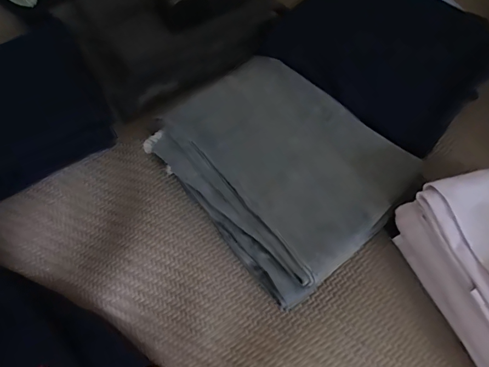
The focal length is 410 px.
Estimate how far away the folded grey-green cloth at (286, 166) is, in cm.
48.0
